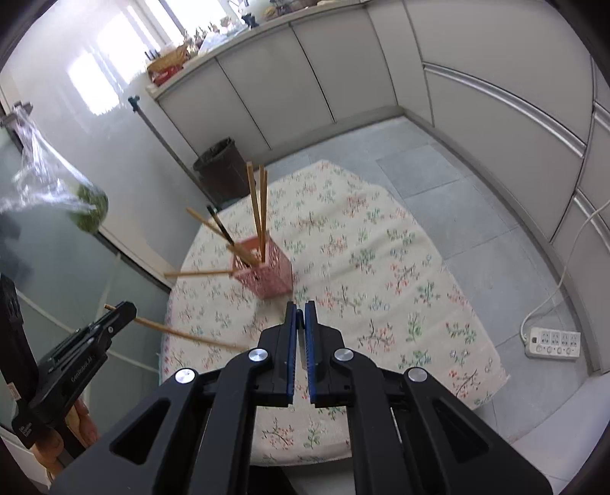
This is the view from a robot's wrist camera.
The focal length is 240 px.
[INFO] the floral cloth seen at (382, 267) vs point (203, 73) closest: floral cloth seen at (382, 267)
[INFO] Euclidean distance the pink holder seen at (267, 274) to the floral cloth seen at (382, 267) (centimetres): 19.3
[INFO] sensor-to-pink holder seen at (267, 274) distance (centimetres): 38.3
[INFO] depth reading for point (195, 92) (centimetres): 93.3
